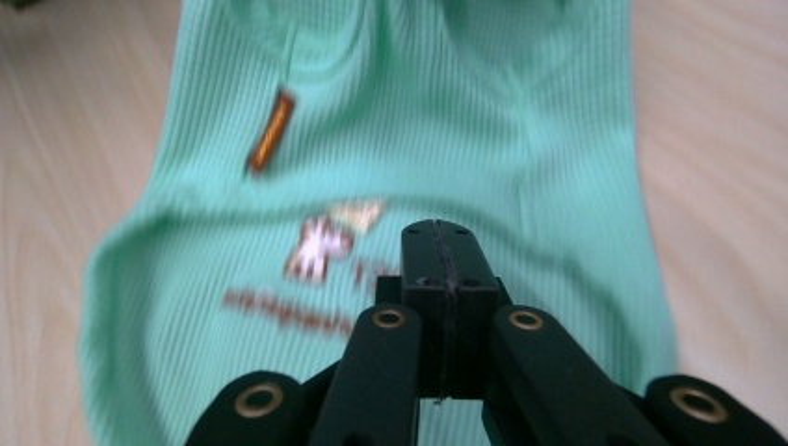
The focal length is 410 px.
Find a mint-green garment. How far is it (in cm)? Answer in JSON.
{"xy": [461, 125], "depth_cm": 15.8}
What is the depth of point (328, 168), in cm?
15.7
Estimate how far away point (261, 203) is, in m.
0.15
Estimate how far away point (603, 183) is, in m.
0.14
